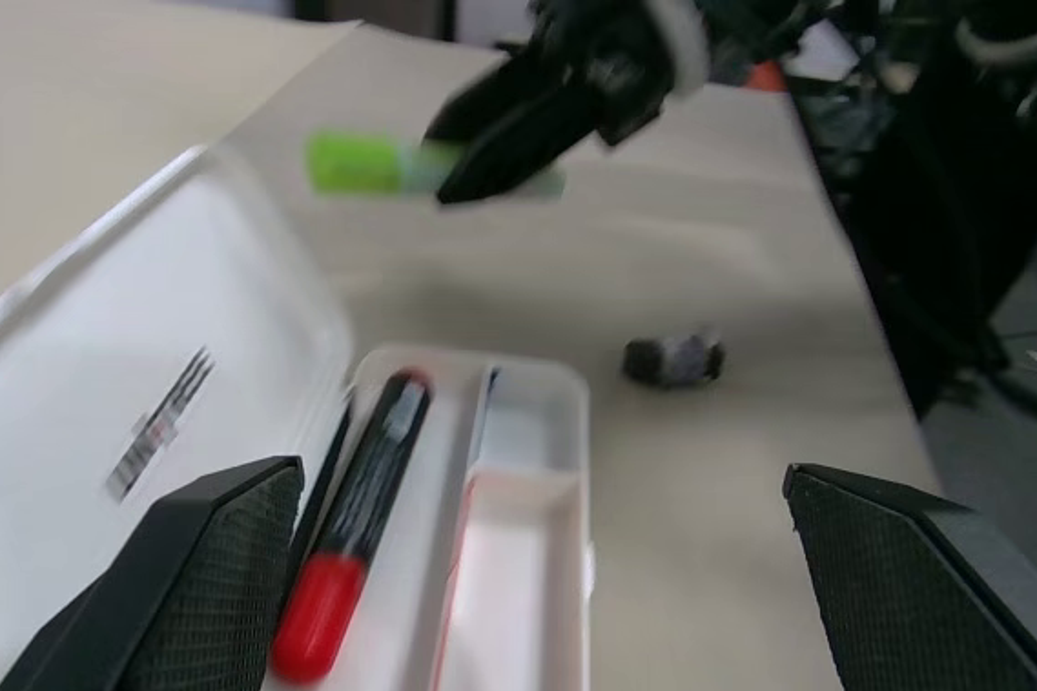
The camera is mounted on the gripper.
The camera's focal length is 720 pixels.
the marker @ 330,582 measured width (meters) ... 0.016
